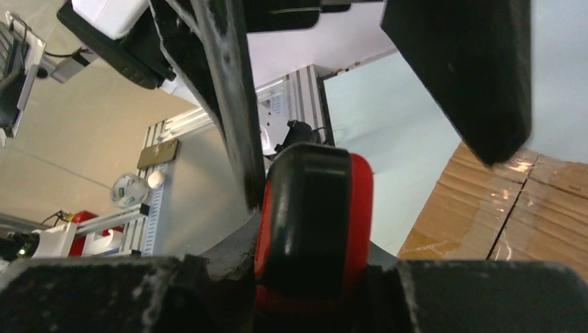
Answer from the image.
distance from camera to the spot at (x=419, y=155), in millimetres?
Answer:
About 544 mm from the camera.
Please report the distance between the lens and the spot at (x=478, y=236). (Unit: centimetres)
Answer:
26.3 cm or so.
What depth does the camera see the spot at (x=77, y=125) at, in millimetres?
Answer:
1258 mm from the camera.
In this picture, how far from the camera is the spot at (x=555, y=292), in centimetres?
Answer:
That's 3.2 cm.
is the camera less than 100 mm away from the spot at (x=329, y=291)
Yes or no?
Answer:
Yes.
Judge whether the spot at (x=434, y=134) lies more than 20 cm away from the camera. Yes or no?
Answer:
Yes.
